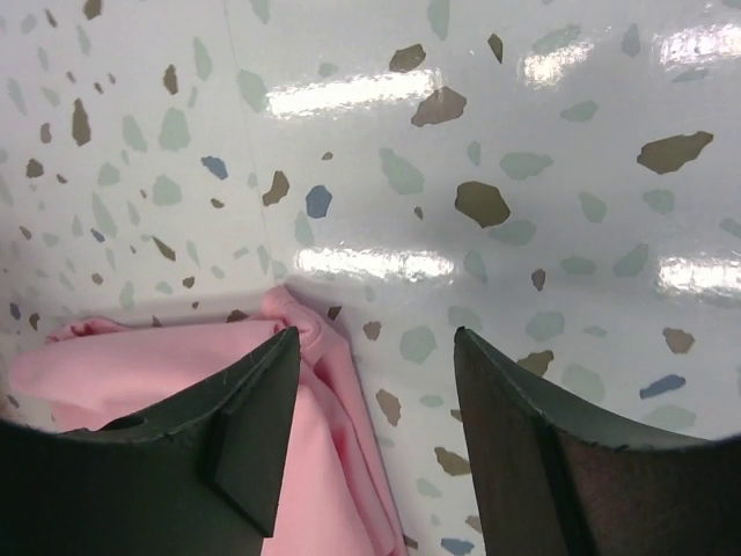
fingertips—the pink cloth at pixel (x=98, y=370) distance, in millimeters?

176

